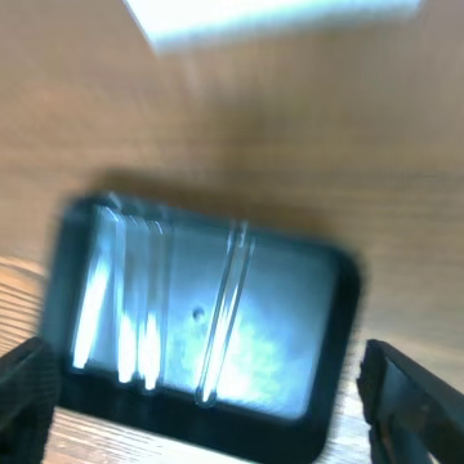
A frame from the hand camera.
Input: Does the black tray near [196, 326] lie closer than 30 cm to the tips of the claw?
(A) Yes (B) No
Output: A
